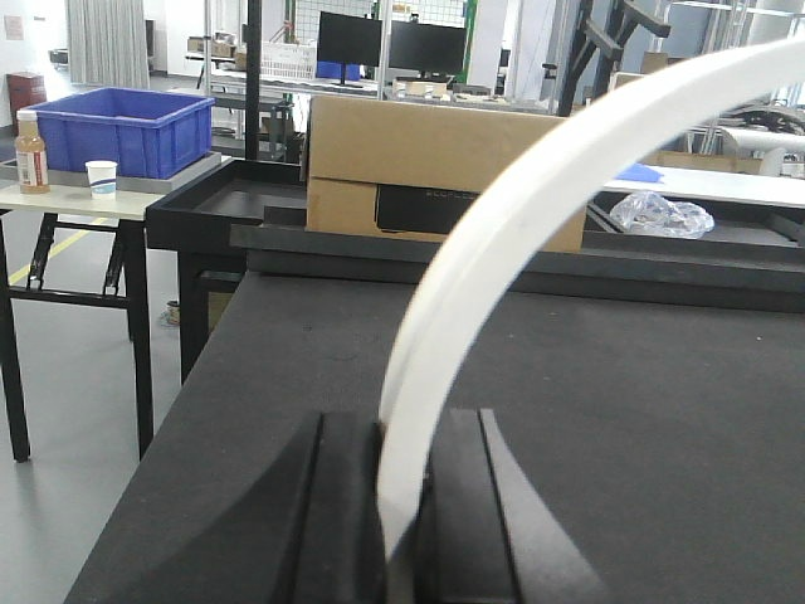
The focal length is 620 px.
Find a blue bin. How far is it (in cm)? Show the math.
Pixel: (155, 132)
Edges: (39, 125), (211, 139)
Apparent size = √((211 - 39)² + (139 - 125)²) = 173 px
Real size ≈ 44.7 cm
Distance = focal length × real size / apparent size = 620 × 44.7 / 173 = 160.2 cm
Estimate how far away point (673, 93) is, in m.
0.086
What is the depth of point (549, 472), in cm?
60.4
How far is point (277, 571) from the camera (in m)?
0.067
